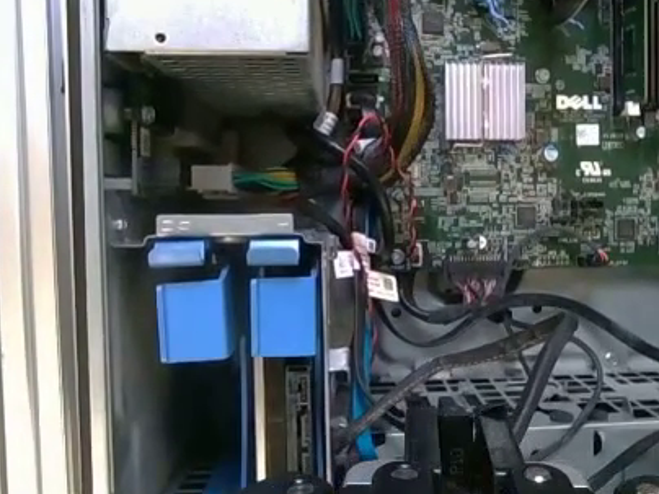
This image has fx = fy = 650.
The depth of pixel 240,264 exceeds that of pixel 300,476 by 4.4 inches.
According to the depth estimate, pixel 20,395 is 14.7 inches from the camera.
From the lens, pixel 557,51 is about 13.4 inches away.
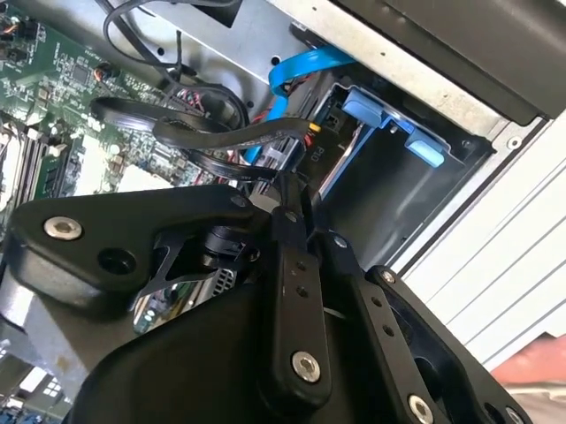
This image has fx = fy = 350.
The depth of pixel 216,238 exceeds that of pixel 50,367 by 1.6 inches.
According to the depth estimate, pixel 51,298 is 2.6 inches from the camera.
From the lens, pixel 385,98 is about 5.6 inches away.
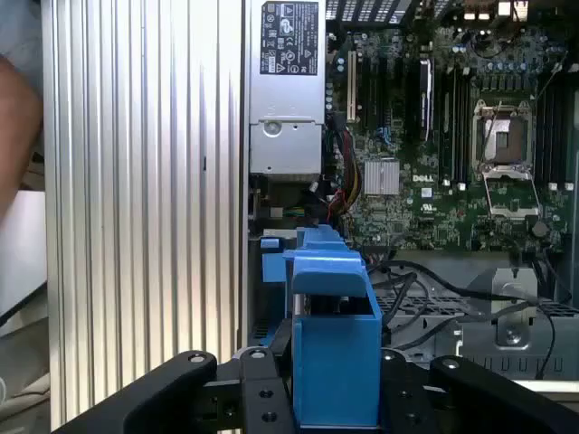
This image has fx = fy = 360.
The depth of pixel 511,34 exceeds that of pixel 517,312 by 2.4 inches.
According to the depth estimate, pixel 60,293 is 19.0 inches from the camera.
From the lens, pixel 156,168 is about 18.8 inches away.
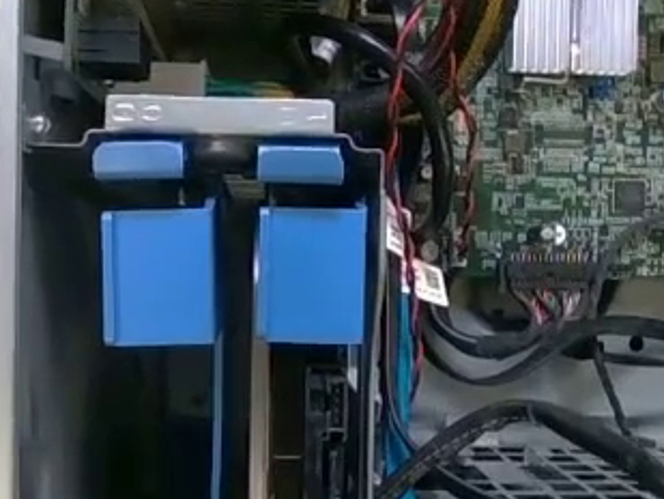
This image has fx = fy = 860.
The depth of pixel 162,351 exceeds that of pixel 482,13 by 2.5 inches.
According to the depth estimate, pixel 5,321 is 5.8 inches from the camera.
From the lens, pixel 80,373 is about 8.1 inches away.
